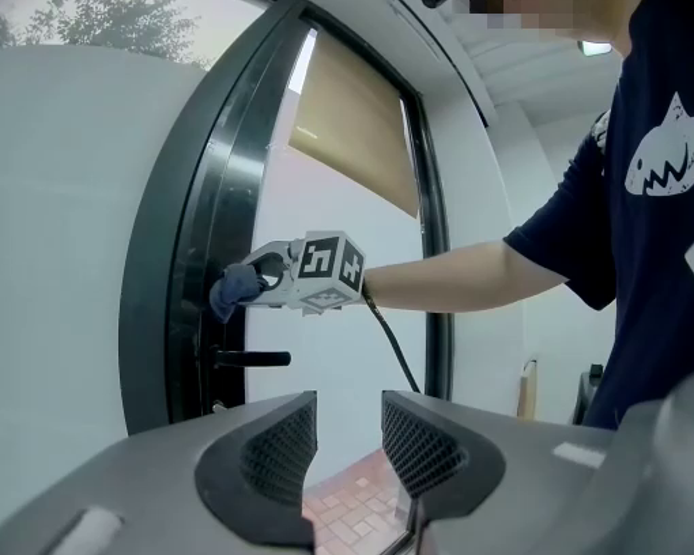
Is the cloth near 234,287 more distant from the camera than 480 mm? No
Say the depth of the handle near 246,358. I need it in mm. 276 mm
closest to cam between the spot at pixel 391,206 and the spot at pixel 460,230? The spot at pixel 391,206
In this photo, does the spot at pixel 223,340 lie less than 680 mm from the point the shot was taken from? Yes
Of the two, the spot at pixel 470,297 and the spot at pixel 406,244, which is closest to the camera? The spot at pixel 470,297
i need the depth for the spot at pixel 500,268
I need it in mm. 241 mm
